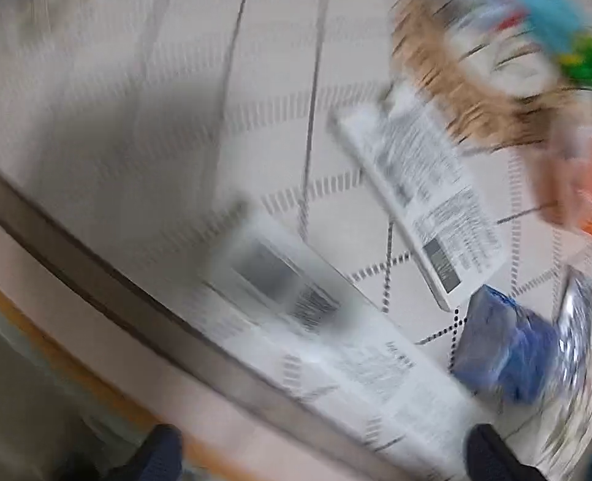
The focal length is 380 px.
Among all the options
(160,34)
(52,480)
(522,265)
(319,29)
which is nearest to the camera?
(160,34)

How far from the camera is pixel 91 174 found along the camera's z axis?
229mm

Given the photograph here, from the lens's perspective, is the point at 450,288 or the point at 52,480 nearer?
the point at 450,288

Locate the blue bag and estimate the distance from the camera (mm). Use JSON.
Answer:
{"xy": [507, 350], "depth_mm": 292}

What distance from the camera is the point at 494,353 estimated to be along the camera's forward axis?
292mm

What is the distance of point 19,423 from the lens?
2.212ft

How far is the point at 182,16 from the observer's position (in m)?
0.257

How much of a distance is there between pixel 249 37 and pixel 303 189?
138 mm

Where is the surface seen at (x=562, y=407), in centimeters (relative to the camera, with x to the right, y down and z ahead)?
(35.6, 20.3, 36.7)

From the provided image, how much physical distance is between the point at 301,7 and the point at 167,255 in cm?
24.0

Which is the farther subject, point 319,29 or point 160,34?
point 319,29

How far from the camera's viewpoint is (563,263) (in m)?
0.374

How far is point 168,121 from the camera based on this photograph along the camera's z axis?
9.78 inches

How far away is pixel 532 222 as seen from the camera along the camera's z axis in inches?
14.05

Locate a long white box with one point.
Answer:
(338, 353)

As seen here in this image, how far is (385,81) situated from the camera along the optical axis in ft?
1.000

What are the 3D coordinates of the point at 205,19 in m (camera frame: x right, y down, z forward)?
(-0.074, -0.184, 0.262)

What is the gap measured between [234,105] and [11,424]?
0.958 meters

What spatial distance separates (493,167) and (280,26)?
0.798ft
